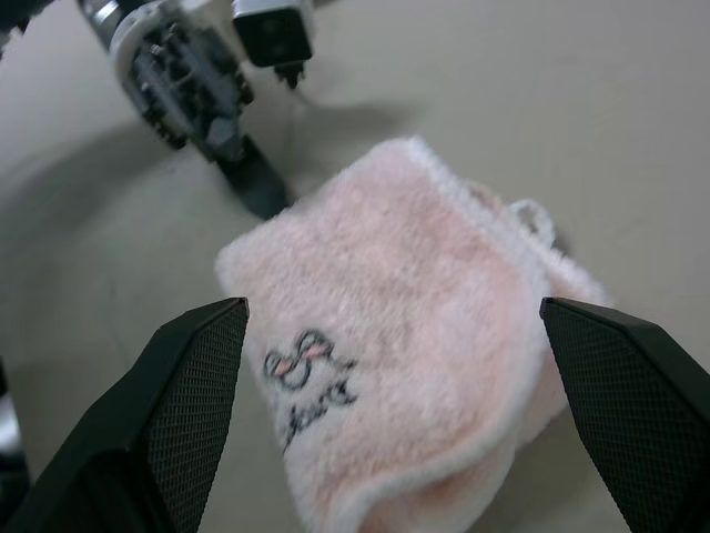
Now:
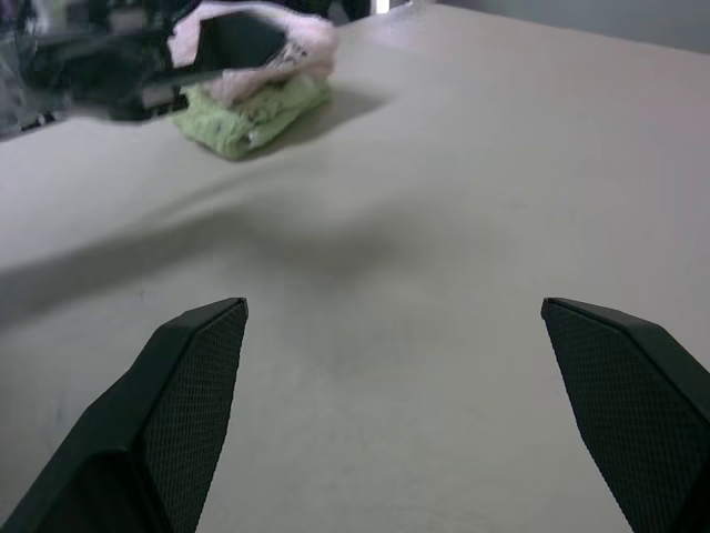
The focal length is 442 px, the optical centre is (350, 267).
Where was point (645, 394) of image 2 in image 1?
on the gripper
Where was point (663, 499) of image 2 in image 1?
on the gripper
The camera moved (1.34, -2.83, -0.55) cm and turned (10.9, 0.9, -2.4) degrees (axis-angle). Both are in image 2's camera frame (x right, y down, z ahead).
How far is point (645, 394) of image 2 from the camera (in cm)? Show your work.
Same point in image 1: it moves with the camera, so can't triangulate
Estimated depth ≈ 6.9 cm
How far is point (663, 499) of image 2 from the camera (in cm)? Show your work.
Same point in image 1: it moves with the camera, so can't triangulate
Estimated depth ≈ 6.5 cm
